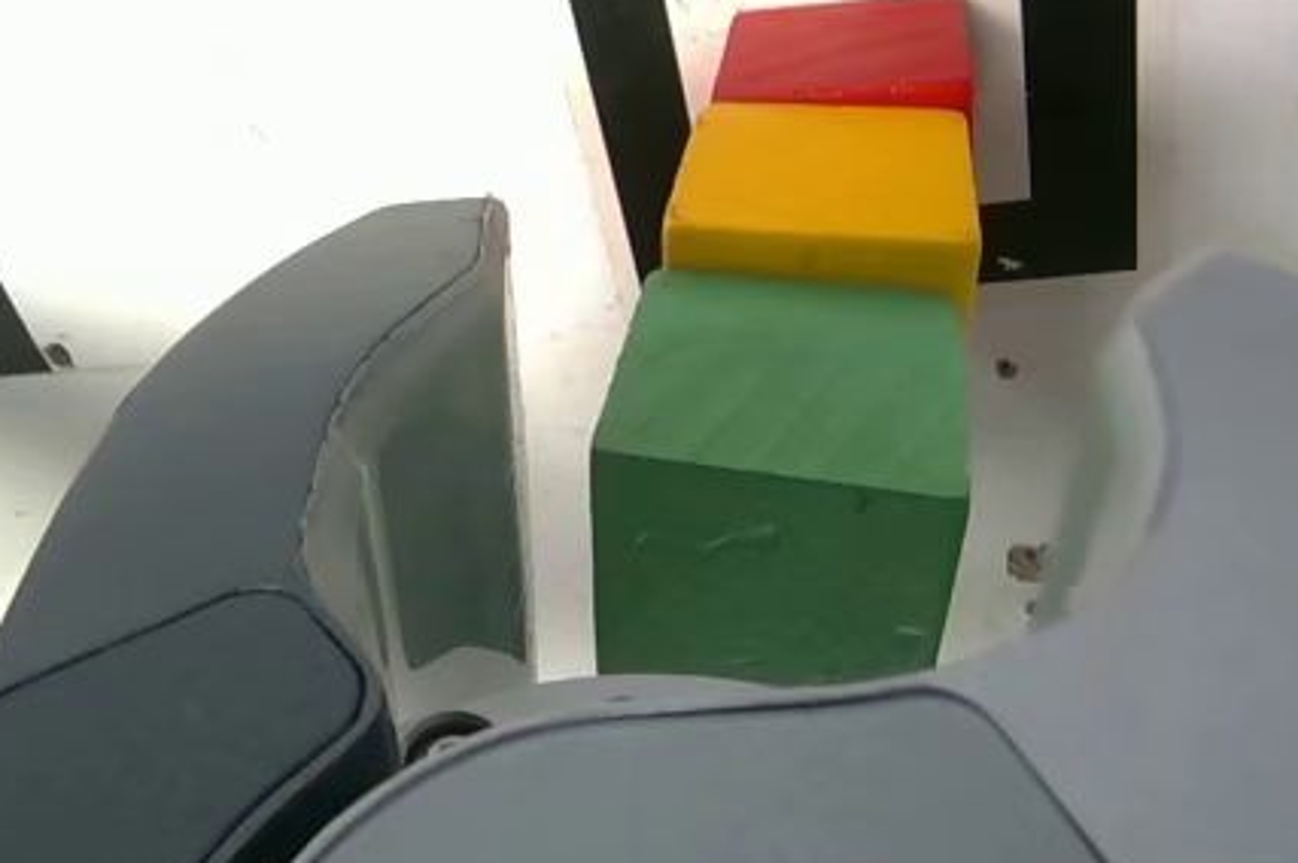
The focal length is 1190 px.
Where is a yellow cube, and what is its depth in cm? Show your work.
Location: (855, 195)
Endpoints: (683, 169), (977, 216)
Size in the image = sqrt((977 - 683)^2 + (216 - 169)^2) = 298 px
Real size ≈ 4.0 cm
Distance from the camera = focal length * real size / size in the image = 1190 * 4.0 / 298 = 16.0 cm
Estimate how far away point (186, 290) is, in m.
0.297
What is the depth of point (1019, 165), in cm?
22.3
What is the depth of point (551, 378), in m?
0.282
